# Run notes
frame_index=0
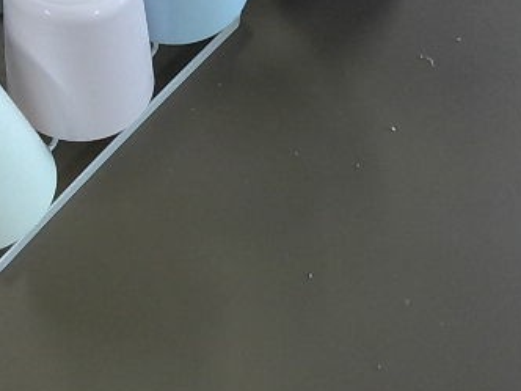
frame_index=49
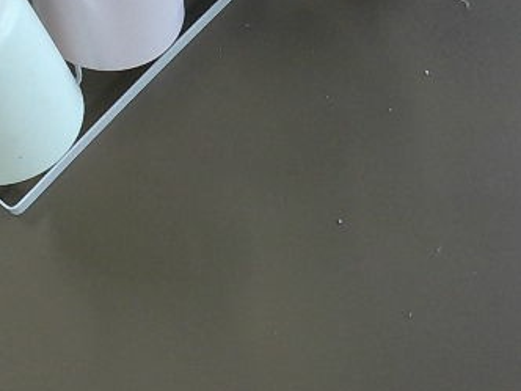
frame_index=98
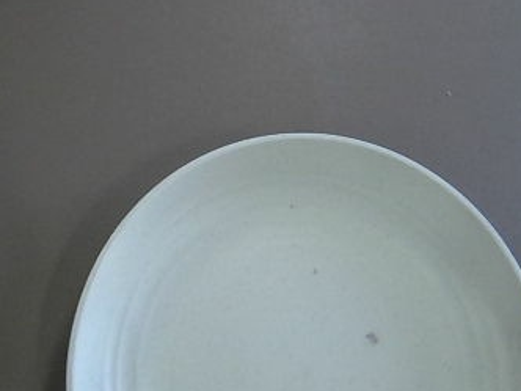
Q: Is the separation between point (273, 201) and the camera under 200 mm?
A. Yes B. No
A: B. No
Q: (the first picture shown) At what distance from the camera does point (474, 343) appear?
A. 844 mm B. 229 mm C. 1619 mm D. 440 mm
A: D. 440 mm
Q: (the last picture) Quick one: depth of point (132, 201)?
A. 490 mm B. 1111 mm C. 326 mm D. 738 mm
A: C. 326 mm
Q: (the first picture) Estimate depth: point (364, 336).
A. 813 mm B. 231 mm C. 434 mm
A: C. 434 mm
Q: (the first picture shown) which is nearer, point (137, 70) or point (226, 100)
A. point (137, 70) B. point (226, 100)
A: A. point (137, 70)
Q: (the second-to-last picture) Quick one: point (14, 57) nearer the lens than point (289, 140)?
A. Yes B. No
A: A. Yes
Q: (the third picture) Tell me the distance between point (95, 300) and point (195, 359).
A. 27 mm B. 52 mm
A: B. 52 mm
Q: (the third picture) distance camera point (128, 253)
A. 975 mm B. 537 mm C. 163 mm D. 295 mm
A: D. 295 mm
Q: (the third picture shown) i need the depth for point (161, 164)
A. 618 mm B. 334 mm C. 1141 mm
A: B. 334 mm
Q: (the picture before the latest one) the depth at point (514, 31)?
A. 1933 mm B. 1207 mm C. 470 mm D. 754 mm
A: C. 470 mm
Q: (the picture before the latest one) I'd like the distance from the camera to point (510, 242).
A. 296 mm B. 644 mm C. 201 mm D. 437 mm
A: D. 437 mm
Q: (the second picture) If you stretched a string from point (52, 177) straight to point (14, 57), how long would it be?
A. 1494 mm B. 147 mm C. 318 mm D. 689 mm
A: B. 147 mm
